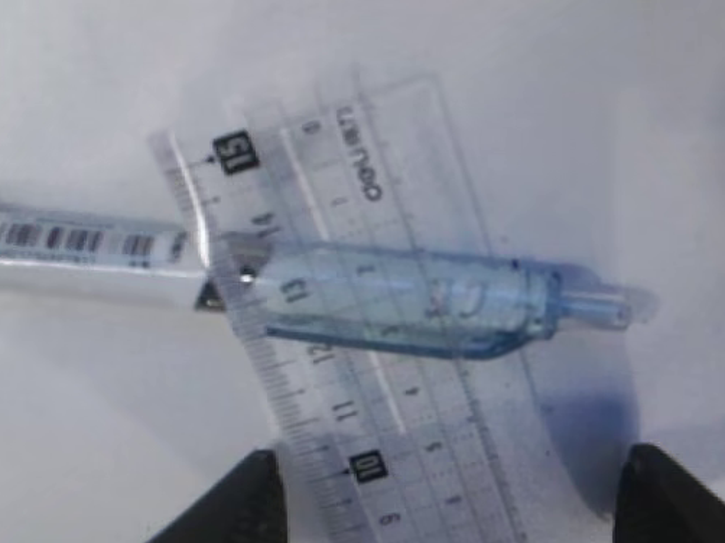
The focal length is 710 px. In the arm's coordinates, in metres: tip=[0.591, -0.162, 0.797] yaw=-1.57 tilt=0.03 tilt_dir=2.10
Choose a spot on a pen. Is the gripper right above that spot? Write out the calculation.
Pen: at (422, 298)
Spot straight below the gripper: (447, 467)
Offset right in the picture ≈ -0.003 m
Offset up in the picture ≈ 0.033 m
Picture right, in the arm's axes = (cos(yaw), sin(yaw)) = (cos(-1.57), sin(-1.57)) = (0.001, -1.000)
Picture up, in the arm's axes = (-sin(yaw), cos(yaw)) = (1.000, 0.001)
Move = offset right * picture right + offset up * picture up = -0.003 * (0.001, -1.000) + 0.033 * (1.000, 0.001) = (0.033, 0.003) m
New position = tip + move = (0.591, -0.162) + (0.033, 0.003) = (0.624, -0.159) m
Distance to move = sqrt(0.033^2 + 0.003^2) = 0.033 m
Lined up (within 0.02 m)? 0.033 >= 0.02, so no
